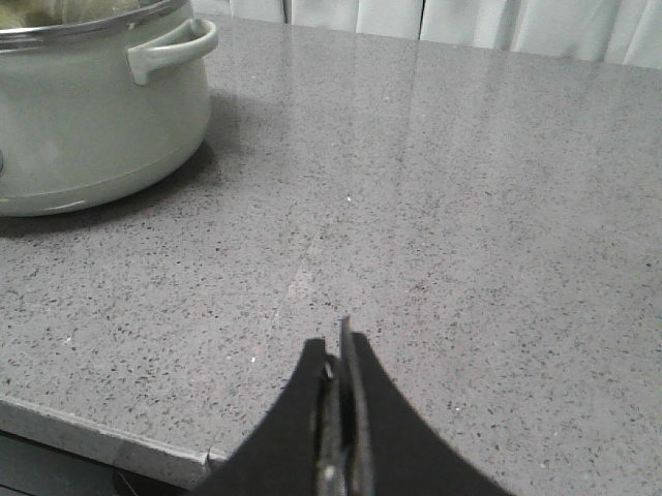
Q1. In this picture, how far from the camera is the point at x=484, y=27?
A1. about 68.5 cm

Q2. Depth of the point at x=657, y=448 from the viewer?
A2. about 25.8 cm

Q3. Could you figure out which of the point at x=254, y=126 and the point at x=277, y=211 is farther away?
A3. the point at x=254, y=126

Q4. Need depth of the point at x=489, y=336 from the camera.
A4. about 31.1 cm

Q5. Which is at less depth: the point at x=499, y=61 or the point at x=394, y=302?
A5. the point at x=394, y=302

